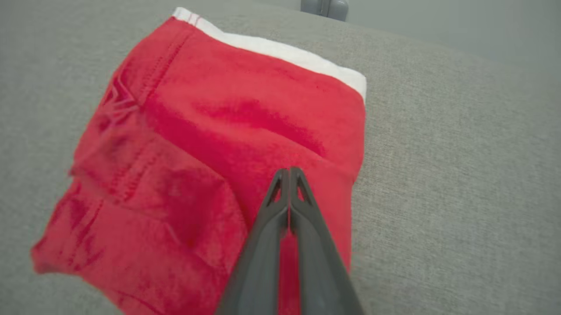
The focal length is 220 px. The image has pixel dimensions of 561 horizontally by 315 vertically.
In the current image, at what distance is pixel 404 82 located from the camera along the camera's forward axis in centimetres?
19.8

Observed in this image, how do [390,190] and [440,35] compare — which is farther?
[440,35]

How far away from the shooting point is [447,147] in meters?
0.168

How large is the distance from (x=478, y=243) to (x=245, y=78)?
7.36 inches

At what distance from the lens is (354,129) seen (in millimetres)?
133

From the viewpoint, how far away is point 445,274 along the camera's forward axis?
0.130 meters

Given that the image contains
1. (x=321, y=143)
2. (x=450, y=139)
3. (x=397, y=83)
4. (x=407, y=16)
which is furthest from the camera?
(x=407, y=16)

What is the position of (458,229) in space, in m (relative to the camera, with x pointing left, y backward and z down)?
(-0.120, -0.141, 0.049)

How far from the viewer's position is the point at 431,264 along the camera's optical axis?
0.132 meters

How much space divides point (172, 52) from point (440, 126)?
0.208m

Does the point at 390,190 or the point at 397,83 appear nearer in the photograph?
the point at 390,190

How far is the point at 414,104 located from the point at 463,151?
0.174ft

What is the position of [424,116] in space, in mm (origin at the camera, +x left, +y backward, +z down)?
(-122, -180, -34)

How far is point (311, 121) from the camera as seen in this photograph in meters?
0.127

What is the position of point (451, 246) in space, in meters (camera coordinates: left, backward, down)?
(-0.112, -0.137, 0.059)

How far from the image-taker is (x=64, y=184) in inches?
5.82

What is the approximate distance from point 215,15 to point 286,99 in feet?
0.577

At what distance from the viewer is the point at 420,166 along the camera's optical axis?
0.159 metres

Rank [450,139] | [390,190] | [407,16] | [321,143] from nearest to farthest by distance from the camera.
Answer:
1. [321,143]
2. [390,190]
3. [450,139]
4. [407,16]

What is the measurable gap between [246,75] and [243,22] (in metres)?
0.132

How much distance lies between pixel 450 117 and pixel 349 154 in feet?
0.402

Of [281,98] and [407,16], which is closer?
[281,98]

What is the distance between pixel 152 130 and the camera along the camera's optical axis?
12.2 centimetres
